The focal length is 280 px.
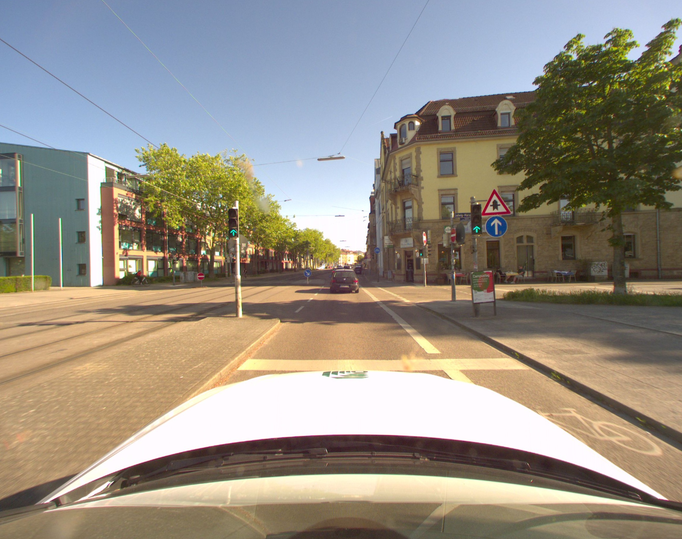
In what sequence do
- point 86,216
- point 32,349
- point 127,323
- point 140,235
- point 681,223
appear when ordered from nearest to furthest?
point 32,349
point 127,323
point 681,223
point 86,216
point 140,235

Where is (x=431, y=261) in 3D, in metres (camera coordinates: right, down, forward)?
(7.39, -0.63, 22.63)

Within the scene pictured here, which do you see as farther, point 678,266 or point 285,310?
point 678,266

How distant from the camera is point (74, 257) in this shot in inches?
1099

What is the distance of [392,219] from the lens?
26.2 metres

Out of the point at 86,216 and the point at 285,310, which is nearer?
the point at 285,310

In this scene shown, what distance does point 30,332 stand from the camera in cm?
708

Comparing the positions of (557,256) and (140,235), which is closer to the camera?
(557,256)

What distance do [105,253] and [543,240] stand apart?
40653mm

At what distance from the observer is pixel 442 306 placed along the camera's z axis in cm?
1022

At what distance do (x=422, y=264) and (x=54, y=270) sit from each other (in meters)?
35.8

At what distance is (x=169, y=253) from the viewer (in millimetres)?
37334

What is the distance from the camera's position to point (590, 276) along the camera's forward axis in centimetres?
2015

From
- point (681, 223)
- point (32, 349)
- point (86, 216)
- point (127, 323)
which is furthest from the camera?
point (86, 216)

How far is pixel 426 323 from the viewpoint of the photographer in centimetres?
742

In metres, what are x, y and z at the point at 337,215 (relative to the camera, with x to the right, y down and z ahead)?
(-0.60, -9.14, 47.69)

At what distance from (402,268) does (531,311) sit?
52.8ft

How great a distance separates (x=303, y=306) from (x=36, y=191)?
35189mm

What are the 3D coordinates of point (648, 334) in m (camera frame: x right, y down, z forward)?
(5.80, 1.21, 5.28)

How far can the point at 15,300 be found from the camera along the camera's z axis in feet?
55.5

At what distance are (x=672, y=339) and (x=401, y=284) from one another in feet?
57.8

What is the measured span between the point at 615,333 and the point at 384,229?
29423mm

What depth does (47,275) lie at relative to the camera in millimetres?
28171
